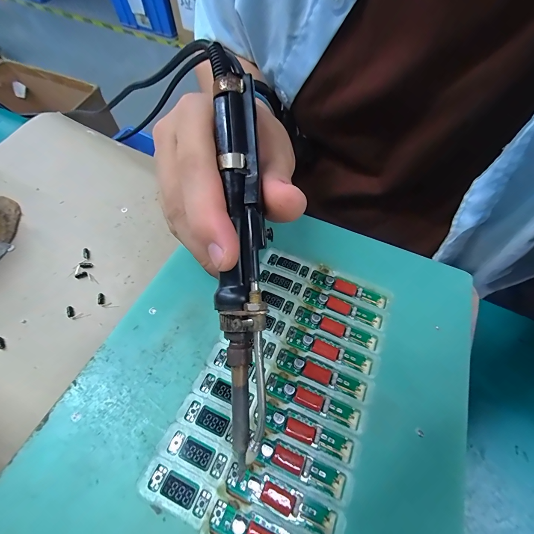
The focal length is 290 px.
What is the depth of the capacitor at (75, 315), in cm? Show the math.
Opposite edges: (66, 307), (89, 316)
Actual size across the view ≈ 2.0 cm
Apparent size = √((89 − 66)² + (316 − 307)²) = 25 px
Distance from the camera = focal length × actual size / apparent size = 290 × 2.0 / 25 = 23.2 cm
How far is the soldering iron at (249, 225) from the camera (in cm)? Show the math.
Opposite edges: (227, 55), (241, 477)
Actual size across the view ≈ 20.1 cm
Apparent size = √((241 − 227)² + (477 − 55)²) = 422 px
Distance from the camera = focal length × actual size / apparent size = 290 × 20.1 / 422 = 13.8 cm
